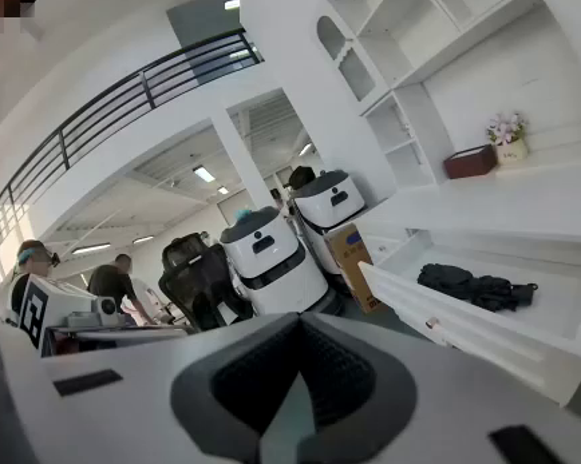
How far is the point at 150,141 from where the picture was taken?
2098 mm

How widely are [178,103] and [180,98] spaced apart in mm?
75

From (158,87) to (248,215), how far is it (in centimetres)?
257.4

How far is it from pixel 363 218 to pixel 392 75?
73.4cm

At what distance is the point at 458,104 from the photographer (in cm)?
66.1

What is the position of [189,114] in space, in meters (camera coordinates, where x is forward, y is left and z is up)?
(2.123, 1.270, 1.429)

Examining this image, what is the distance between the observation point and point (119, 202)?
3.453 metres

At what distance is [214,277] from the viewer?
1412 mm

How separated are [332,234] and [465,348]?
3.506 ft

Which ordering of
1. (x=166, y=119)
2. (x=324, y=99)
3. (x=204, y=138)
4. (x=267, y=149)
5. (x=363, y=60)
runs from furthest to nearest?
(x=267, y=149) > (x=204, y=138) > (x=166, y=119) > (x=324, y=99) > (x=363, y=60)

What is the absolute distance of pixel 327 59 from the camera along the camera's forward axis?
36.99 inches

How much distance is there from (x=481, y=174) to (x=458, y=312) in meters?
0.700

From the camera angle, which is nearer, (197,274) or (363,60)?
(363,60)

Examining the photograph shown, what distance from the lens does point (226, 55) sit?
2.271 m

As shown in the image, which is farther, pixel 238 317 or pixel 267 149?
pixel 267 149

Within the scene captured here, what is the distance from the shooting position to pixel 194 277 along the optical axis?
1.299m

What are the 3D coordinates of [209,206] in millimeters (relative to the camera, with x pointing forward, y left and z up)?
(5637, 2357, 717)

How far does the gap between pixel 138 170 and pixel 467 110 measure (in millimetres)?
4070

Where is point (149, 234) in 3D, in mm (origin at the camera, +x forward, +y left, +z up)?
(5166, 4029, -129)

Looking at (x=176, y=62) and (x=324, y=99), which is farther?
(x=176, y=62)

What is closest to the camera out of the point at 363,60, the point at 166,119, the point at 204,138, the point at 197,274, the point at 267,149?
the point at 363,60

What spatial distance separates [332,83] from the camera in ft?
4.583

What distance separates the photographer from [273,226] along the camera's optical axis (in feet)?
4.857
